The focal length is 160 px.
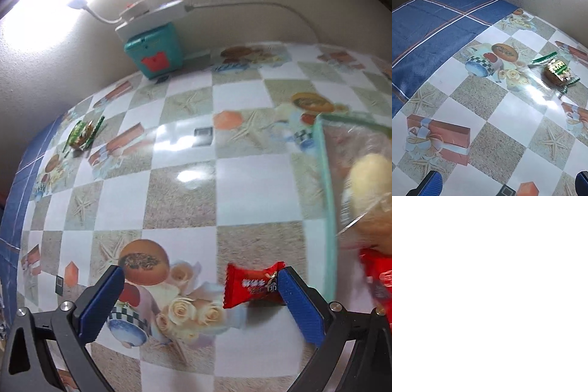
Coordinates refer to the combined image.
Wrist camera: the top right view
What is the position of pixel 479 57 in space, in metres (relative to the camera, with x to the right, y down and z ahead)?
(-0.020, -0.072, 0.275)

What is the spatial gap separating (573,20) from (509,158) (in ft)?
1.202

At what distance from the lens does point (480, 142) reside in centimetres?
20.2

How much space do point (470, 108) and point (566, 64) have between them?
22.6cm

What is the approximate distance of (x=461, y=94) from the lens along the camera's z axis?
23.4 cm

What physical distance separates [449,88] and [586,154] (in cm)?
24.1

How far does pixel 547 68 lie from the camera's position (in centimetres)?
26.8

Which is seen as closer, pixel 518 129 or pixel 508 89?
pixel 518 129

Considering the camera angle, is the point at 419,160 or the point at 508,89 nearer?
the point at 419,160

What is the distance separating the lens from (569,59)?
12.59 inches

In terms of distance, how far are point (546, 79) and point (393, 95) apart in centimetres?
25.8

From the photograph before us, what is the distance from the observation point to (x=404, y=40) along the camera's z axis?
0.281 meters

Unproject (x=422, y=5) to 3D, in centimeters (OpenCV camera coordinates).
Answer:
(-18.5, -25.7, 35.5)

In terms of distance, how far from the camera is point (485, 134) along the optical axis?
0.209 meters

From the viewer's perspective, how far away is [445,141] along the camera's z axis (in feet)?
0.645

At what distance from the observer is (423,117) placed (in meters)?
0.208

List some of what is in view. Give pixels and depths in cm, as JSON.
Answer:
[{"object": "green-wrapped cookie", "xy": [556, 72], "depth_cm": 26.1}]

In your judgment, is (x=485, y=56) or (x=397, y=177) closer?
(x=397, y=177)
